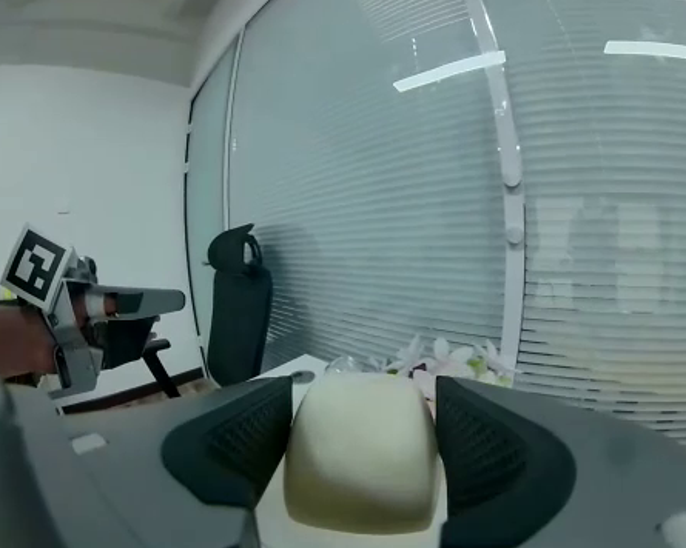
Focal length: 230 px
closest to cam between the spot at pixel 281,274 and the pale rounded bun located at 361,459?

pale rounded bun located at 361,459

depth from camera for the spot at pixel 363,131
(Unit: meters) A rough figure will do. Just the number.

0.51

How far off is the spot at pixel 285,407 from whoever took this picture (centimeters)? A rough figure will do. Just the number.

9

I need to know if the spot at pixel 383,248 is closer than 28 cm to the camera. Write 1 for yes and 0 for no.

0

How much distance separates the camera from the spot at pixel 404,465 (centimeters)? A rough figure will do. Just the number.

7

